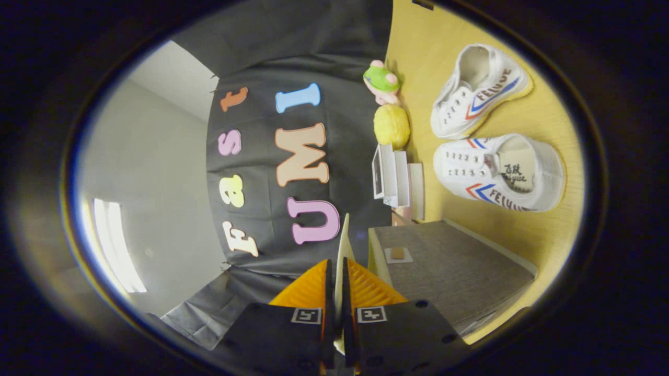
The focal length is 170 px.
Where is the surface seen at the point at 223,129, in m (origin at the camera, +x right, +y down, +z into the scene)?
(-0.837, -0.545, 0.970)

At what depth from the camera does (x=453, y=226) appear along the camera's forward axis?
24.3 cm

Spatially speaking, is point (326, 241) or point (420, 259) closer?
point (420, 259)

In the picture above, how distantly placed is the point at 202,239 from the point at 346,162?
147.4 cm

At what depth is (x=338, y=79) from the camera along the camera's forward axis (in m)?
0.774

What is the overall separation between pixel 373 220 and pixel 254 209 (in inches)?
30.50

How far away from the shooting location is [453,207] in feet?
0.944

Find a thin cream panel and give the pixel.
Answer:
[343, 240]

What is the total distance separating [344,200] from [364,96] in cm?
68.3

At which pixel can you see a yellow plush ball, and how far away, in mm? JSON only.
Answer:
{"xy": [392, 125], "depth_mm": 445}

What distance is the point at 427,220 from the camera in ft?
1.357

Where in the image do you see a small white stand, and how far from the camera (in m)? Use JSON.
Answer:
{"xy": [392, 175], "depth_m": 0.454}

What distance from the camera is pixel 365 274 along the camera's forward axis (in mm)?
112

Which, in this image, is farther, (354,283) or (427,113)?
(427,113)

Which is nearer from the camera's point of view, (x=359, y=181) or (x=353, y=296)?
(x=353, y=296)

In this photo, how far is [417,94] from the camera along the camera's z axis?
13.06 inches

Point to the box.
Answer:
(449, 271)

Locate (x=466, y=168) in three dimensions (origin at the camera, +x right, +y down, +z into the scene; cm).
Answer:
(15.8, -3.6, 16.5)

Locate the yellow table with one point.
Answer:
(444, 31)

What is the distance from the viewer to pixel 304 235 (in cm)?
102.9

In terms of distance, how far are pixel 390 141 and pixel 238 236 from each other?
1.249 metres

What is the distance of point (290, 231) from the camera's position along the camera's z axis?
1.041 m
